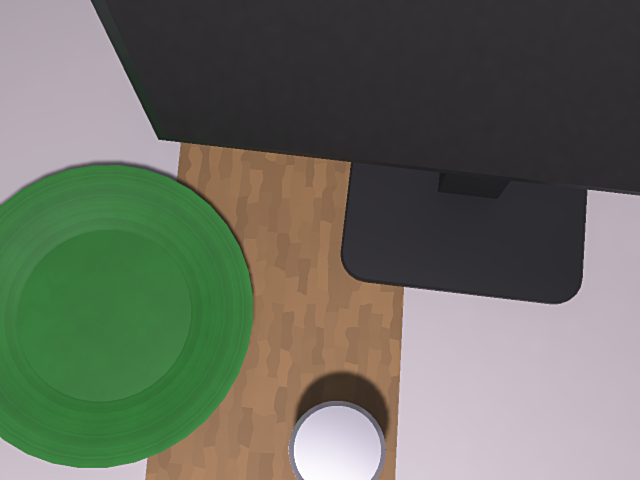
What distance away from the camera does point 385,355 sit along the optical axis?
0.823 m

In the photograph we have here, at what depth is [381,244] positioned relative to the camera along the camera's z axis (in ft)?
2.743

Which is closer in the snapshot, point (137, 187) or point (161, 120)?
point (161, 120)

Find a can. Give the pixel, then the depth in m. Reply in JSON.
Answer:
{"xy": [337, 444], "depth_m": 0.698}

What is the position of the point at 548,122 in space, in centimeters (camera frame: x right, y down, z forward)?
(15.5, -8.0, 62.6)

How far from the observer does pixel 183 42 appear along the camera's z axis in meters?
0.570

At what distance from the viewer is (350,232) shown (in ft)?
2.750

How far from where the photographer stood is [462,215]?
2.766ft

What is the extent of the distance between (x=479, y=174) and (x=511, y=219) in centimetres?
10.5

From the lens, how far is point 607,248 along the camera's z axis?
2.786 ft

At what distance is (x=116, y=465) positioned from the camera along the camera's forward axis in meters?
0.780

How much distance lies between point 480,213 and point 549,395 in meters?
0.174

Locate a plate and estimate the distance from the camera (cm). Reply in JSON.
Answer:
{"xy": [115, 315], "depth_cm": 82.5}

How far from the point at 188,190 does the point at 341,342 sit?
19.5 centimetres

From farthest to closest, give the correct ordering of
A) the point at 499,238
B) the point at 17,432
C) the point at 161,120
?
the point at 499,238 > the point at 17,432 > the point at 161,120

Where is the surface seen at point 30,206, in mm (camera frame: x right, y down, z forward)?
(-262, -30, 834)

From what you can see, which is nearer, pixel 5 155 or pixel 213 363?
pixel 213 363

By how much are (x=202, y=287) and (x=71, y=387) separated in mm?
144

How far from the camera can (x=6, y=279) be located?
82.7 centimetres
